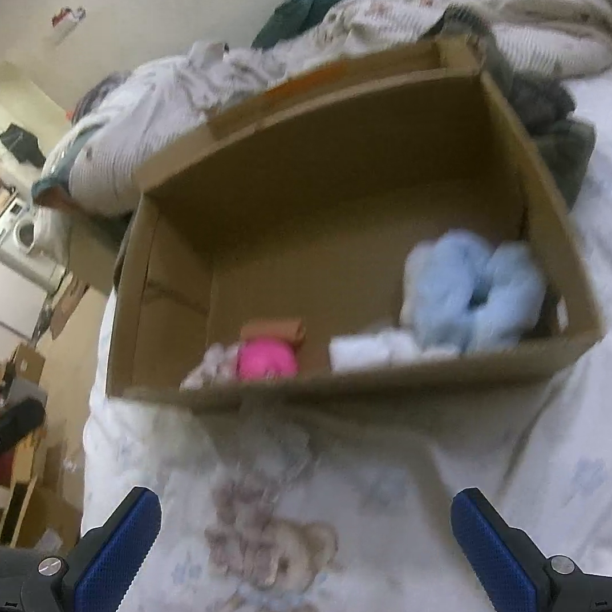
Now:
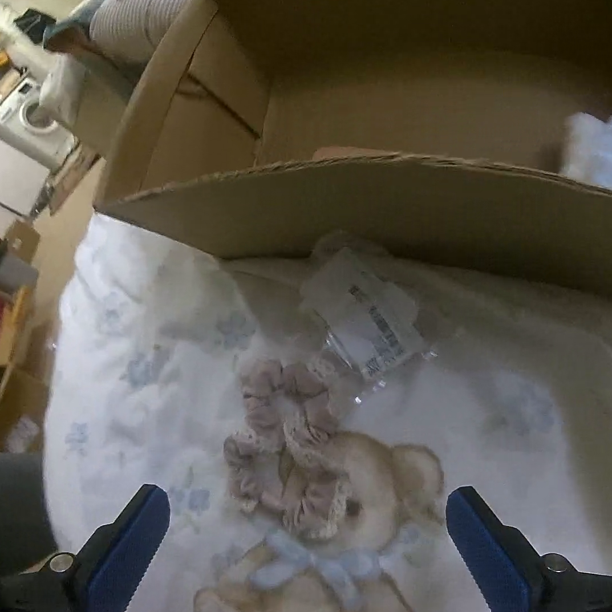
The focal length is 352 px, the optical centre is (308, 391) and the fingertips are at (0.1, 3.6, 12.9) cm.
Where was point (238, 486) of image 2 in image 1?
[215, 558]
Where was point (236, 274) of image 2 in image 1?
[203, 423]
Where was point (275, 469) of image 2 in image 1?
[237, 545]
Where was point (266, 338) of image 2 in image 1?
[224, 465]
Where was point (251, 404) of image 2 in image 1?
[219, 506]
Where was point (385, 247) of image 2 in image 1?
[285, 397]
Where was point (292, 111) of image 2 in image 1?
[227, 284]
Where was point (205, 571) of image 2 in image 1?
out of view
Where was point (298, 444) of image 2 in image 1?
[248, 527]
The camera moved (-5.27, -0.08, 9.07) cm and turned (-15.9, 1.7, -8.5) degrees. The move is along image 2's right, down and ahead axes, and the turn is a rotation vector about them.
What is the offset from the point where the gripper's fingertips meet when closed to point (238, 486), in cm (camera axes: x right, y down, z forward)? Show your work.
Match in image 1: (215, 558)
Lens distortion: too large to triangulate
Estimated depth ≈ 15.2 cm
Right of the camera ≈ -3.2 cm
Down from the camera ≈ 4.2 cm
From the fingertips = (right, down, depth) - fingertips = (-3.2, 4.2, 15.2) - (0.1, 3.6, 12.9) = (-3.3, 0.6, 2.3) cm
Is that point where the fingertips would close? no
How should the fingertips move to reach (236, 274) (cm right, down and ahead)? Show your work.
Match in image 1: (203, 423)
Lens distortion: small
With the camera's turn undone = (203, 423) rotated by (15.9, -1.7, 8.5) degrees = (193, 307)
Shift in x = 193 - 236 = -43 px
Pixels from centre = 193 - 308 = -115 px
Depth = (focal length × move right - pixels from centre × move ahead) / shift = (352 × (-5.27) - (-115) × 9.07) / (-43) = (-1855.04 - (-1043.05)) / (-43) = -811.99 / (-43) = 18.9 cm
Right of the camera ≈ -4.2 cm
Down from the camera ≈ -6.6 cm
From the fingertips = (right, down, depth) - fingertips = (-4.2, -6.6, 18.9) - (0.1, 3.6, 12.9) = (-4.3, -10.2, 6.0) cm
Is that point where the fingertips would close? no
